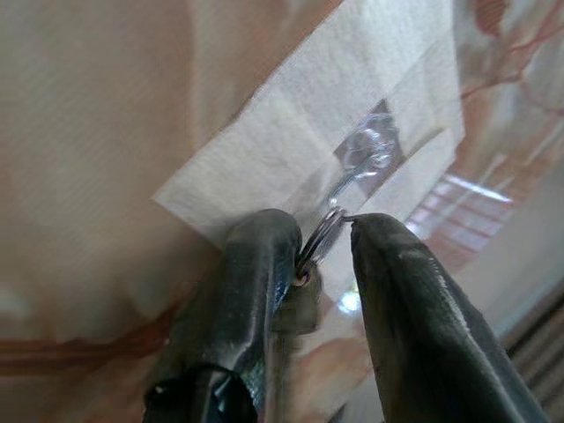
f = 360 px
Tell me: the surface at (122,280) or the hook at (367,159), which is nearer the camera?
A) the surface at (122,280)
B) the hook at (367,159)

A

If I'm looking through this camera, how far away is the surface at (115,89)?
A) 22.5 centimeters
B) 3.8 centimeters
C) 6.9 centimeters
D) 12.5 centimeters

C

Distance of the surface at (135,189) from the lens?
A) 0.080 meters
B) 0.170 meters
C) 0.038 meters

A

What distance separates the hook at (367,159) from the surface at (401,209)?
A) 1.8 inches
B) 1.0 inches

A

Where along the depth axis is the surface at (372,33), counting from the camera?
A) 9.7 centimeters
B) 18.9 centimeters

A

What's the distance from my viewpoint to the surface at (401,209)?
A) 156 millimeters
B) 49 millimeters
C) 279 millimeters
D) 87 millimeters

A

